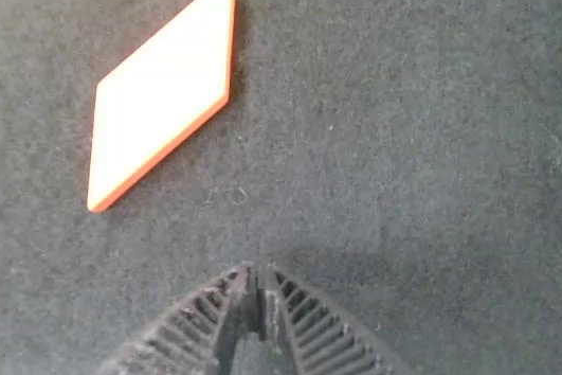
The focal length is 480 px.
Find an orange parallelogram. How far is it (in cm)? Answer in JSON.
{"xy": [163, 88], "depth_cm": 13.3}
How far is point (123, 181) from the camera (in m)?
0.132
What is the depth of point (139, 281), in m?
0.133
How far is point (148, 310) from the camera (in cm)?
13.2
